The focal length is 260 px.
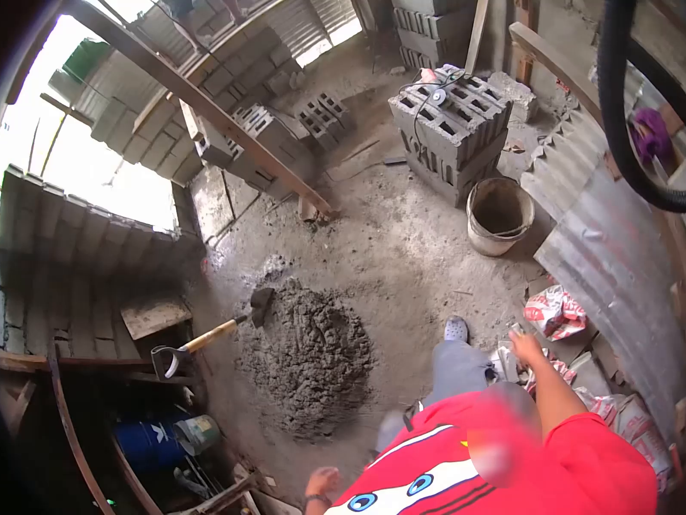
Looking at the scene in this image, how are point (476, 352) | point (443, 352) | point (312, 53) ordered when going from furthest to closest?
point (312, 53) → point (443, 352) → point (476, 352)

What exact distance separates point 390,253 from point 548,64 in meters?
1.222

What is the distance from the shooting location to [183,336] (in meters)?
1.755

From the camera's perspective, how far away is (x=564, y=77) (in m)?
0.340

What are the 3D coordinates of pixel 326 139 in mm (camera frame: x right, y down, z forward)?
(-134, -848, 1775)

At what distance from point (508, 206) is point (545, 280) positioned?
468 mm

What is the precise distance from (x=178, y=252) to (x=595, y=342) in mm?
3070

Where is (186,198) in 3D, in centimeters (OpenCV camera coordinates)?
(-162.4, -59.6, 232.3)

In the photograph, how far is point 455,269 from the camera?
1.314m

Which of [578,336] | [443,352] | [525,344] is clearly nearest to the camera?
[525,344]

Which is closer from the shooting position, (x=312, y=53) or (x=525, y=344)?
(x=525, y=344)

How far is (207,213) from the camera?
7.001ft

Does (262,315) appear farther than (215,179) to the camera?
No

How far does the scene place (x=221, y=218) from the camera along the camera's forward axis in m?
2.056

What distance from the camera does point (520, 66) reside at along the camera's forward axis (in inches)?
44.24

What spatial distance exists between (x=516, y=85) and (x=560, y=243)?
1.329 m

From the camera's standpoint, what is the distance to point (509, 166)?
126.2 centimetres

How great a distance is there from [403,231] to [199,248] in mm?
1704

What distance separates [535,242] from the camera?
1.155 metres

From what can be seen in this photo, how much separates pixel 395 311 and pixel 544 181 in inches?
39.94

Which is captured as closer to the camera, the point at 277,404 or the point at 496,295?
the point at 496,295

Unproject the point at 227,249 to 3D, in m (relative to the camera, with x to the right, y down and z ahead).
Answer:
(-0.923, -0.066, 1.949)

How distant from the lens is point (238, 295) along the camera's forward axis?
6.031ft
